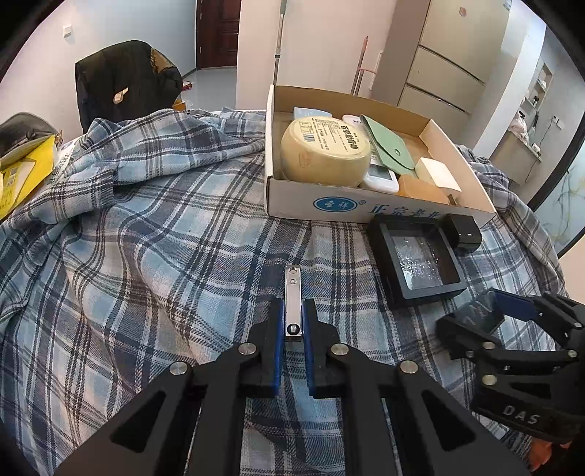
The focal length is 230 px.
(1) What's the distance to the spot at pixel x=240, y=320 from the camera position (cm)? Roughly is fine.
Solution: 12 cm, roughly.
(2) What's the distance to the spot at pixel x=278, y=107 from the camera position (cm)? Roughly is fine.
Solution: 25 cm, roughly.
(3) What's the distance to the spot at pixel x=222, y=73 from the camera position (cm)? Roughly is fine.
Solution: 263 cm, roughly.
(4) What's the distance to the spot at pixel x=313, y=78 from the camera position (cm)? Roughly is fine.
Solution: 118 cm, roughly.
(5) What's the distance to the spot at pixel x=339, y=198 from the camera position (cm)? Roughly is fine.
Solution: 15 cm, roughly.
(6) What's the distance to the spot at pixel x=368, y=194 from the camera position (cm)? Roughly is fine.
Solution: 14 cm, roughly.
